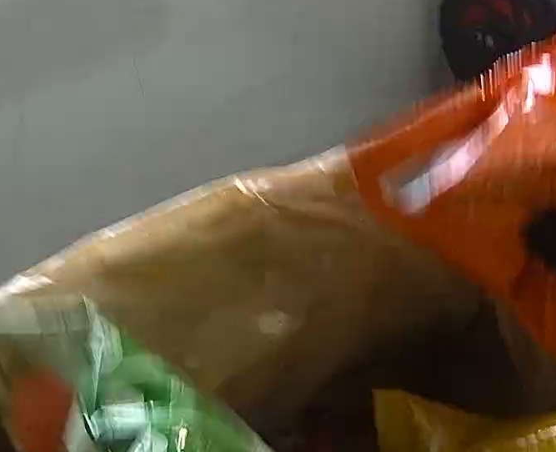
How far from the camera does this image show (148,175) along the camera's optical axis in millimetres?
1454

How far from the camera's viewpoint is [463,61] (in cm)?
164.5

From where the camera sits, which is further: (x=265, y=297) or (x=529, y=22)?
(x=529, y=22)

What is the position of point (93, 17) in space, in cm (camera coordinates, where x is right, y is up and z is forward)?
(-36.3, 44.3, 121.1)

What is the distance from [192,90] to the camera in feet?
4.685

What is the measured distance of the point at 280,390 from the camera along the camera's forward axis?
26.6 cm

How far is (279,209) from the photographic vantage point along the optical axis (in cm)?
23.7

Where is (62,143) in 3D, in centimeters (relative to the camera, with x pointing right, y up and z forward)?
(-45.6, 18.6, 128.1)

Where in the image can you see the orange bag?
[544,166]

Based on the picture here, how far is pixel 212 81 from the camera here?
4.759ft

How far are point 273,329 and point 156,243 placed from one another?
0.208 ft

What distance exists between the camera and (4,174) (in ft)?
4.012

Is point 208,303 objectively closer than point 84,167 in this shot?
Yes

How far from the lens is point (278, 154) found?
1.675 m

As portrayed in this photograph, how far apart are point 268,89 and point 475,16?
593 millimetres

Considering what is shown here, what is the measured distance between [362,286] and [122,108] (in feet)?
3.867

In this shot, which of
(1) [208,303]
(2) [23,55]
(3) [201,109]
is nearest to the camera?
(1) [208,303]

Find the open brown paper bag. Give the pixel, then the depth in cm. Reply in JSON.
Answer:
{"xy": [227, 266], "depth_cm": 23.1}

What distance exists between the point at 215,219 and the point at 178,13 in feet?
3.971
